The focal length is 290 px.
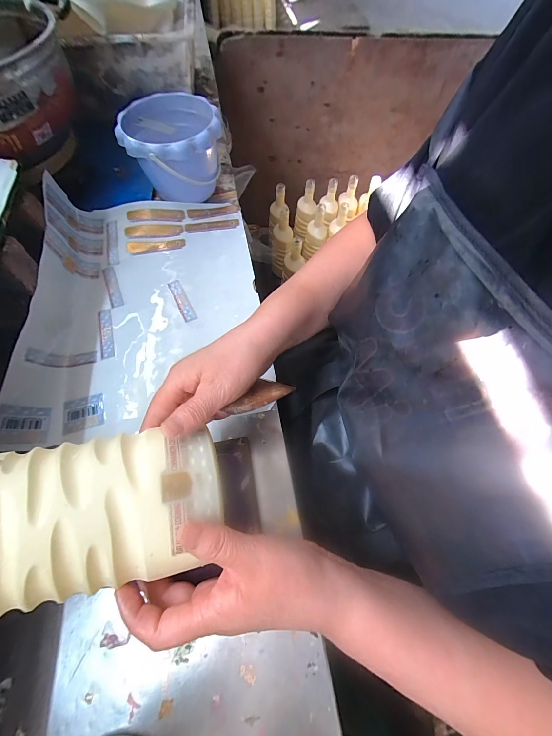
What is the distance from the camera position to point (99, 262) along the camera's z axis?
465mm

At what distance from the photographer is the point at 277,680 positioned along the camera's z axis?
0.844ft

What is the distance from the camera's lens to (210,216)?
0.512 metres

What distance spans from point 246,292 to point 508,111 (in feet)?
1.105

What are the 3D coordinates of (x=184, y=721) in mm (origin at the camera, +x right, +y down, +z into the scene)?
(-78, 300, 249)

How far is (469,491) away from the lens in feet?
0.553

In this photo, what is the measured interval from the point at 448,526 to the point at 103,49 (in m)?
0.837

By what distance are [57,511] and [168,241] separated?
432mm

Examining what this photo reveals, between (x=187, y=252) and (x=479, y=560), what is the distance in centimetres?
50.6

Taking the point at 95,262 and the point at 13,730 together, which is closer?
the point at 13,730

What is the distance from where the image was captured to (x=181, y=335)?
1.336 feet

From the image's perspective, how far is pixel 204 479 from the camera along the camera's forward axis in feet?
0.707

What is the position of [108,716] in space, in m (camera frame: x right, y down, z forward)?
(-0.144, 0.299, 0.251)

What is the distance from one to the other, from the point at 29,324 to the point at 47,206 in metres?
0.176

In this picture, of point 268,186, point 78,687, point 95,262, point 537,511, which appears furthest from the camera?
point 268,186

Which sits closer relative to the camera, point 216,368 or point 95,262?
point 216,368

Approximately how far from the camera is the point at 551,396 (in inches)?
5.55

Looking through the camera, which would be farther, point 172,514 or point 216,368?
point 216,368

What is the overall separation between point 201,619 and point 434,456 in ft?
0.598

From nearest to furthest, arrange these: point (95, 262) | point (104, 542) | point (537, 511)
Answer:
point (537, 511) < point (104, 542) < point (95, 262)

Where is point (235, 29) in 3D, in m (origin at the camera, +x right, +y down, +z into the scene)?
(-0.128, -1.066, 0.923)

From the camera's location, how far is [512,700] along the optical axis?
0.184 meters

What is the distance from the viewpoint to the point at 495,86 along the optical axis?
160 millimetres
